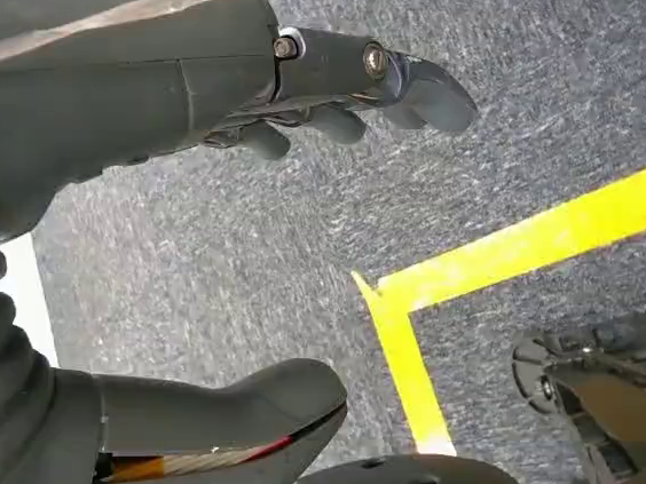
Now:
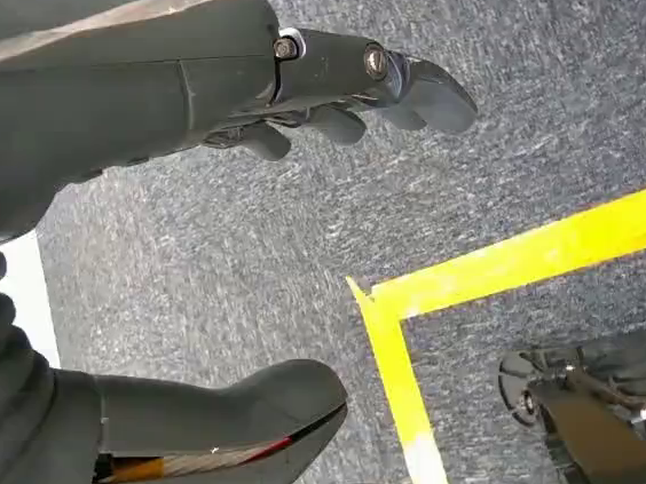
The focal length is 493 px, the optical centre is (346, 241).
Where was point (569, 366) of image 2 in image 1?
[586, 349]
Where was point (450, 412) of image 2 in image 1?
[463, 404]
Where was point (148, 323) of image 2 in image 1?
[150, 330]
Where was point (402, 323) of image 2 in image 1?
[411, 315]
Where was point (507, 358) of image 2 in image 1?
[521, 345]
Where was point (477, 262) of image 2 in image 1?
[485, 249]
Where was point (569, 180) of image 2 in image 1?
[577, 160]
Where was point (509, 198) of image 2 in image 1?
[515, 182]
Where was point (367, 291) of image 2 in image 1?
[373, 284]
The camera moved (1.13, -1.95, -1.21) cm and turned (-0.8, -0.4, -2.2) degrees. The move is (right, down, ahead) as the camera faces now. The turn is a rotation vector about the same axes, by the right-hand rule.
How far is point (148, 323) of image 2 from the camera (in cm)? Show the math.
In image 1: (150, 330)
Lens distortion: small
Corrected for the turn = (150, 330) rotated by (0.8, 0.4, 2.2) degrees = (151, 315)
Parallax in y = 315 - 323 = -8 px, too small to triangulate
Depth by eye ~ 111.5 cm
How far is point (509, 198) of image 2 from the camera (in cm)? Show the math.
In image 1: (515, 182)
Lens distortion: small
Corrected for the turn = (515, 182) rotated by (0.8, 0.4, 2.2) degrees = (521, 181)
Parallax in y = 181 - 198 = -17 px
Pixels from centre = 181 - 241 = -60 px
Depth = (focal length * move down - pixels from centre * move ahead) / parallax = (493 * (-1.95) - (-60) * (-1.21)) / (-17) = (-961.35 - 72.6) / (-17) = -1033.95 / (-17) = 60.8 cm
